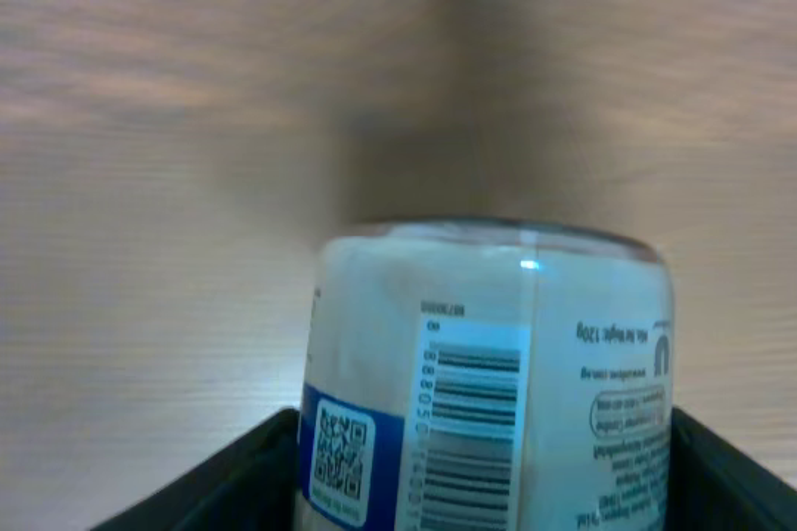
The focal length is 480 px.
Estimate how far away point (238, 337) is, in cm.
18.9
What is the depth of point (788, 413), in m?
0.221
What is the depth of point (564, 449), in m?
0.064
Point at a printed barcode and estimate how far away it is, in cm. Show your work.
Pixel: (465, 466)
Edge pixels: (417, 427), (521, 434)
Span in the image = sqrt((521 - 417)^2 + (434 - 427)^2) = 104 px
Physical span: about 1.4 cm
Depth = focal length * physical span / span in the image = 480 * 1.4 / 104 = 6.5 cm
